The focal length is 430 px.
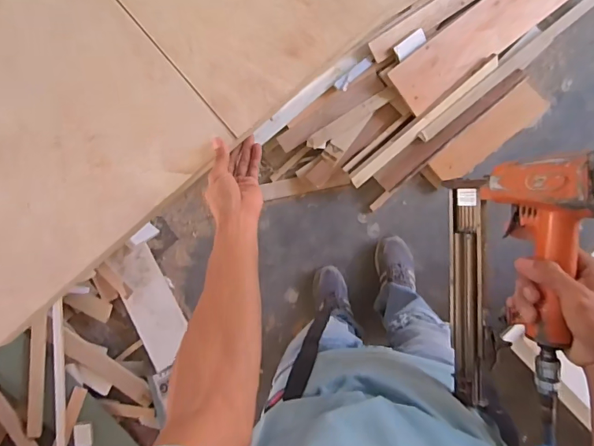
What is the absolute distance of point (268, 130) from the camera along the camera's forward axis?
50.55 inches

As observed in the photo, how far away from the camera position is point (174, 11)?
61.5 cm

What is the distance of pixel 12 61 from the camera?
0.615 m

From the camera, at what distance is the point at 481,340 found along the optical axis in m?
0.528

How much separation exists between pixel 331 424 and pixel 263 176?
101.9 cm

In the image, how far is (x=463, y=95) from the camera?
1.287 m

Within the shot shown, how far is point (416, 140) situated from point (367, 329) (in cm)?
58.8

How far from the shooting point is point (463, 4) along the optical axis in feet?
4.188

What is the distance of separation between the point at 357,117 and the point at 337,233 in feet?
1.204

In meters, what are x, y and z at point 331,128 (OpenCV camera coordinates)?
(0.104, -0.291, 1.310)

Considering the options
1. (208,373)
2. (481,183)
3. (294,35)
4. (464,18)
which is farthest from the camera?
(464,18)

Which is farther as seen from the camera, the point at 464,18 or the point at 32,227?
the point at 464,18

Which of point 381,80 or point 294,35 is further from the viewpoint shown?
point 381,80

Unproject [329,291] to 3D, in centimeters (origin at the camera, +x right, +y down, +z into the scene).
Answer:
(9.3, 19.5, 130.1)

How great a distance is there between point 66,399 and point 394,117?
1.314 m

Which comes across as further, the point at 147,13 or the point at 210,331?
the point at 147,13

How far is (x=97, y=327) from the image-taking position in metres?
1.412

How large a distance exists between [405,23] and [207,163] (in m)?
0.928

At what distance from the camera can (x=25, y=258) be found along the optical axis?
0.630 meters

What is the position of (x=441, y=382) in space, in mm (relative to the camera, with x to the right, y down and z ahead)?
(175, 191, 559)

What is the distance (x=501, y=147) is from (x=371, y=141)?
387 mm

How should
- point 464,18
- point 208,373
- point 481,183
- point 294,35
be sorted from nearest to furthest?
point 208,373, point 481,183, point 294,35, point 464,18

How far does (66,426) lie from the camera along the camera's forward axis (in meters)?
1.350
